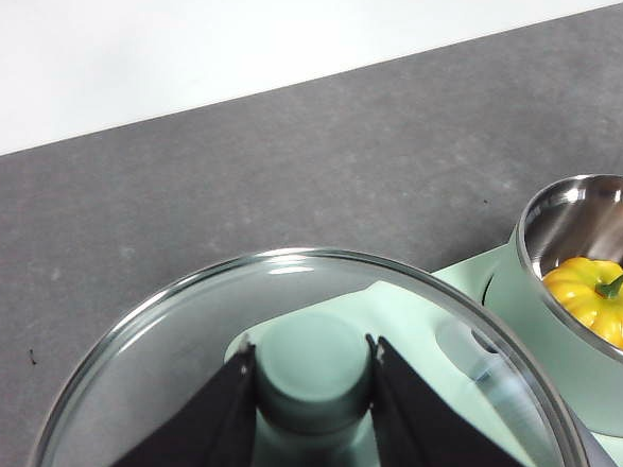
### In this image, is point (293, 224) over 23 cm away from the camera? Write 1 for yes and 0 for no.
1

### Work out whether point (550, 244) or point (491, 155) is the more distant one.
point (491, 155)

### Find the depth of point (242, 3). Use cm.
about 55.0 cm

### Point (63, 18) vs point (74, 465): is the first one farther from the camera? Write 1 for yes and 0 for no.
1

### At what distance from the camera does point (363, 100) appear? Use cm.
about 64.1 cm

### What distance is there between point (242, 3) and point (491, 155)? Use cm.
about 33.6 cm

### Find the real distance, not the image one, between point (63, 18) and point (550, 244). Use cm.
about 48.8 cm

